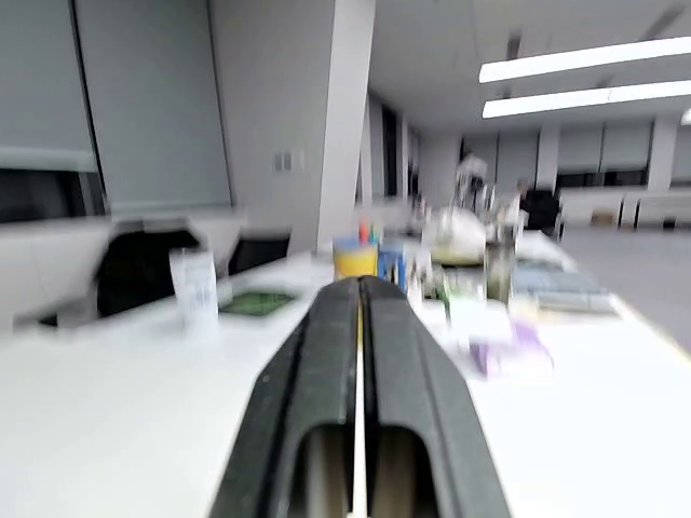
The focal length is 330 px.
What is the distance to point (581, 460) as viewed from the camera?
33.9 cm

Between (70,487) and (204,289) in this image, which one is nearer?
(70,487)

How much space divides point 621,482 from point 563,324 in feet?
1.372

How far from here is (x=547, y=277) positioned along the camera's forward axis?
1.011 m

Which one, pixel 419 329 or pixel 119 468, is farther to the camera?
pixel 119 468

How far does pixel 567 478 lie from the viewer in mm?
318

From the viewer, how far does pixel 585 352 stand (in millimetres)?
560

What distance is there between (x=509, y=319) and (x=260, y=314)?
0.555 metres

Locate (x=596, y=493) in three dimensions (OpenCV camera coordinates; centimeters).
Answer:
(22.4, 20.3, 29.9)

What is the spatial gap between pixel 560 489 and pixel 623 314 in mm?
577

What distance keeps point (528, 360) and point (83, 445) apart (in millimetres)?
582

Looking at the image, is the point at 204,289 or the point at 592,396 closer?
the point at 592,396

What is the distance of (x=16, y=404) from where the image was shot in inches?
18.51

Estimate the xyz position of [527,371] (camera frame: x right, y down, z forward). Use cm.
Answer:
(25.2, 14.2, 47.4)

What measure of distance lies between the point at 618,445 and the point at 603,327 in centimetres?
37.4

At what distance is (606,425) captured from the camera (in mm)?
387

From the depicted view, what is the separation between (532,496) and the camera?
300mm

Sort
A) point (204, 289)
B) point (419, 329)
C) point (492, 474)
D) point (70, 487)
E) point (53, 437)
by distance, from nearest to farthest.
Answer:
point (492, 474), point (419, 329), point (70, 487), point (53, 437), point (204, 289)

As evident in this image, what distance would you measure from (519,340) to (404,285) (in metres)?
0.205

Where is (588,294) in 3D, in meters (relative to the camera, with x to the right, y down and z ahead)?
(0.604, 0.053, 0.841)

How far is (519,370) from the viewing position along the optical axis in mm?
475

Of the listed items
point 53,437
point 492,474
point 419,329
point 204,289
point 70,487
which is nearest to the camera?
point 492,474

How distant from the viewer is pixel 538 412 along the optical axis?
0.414m
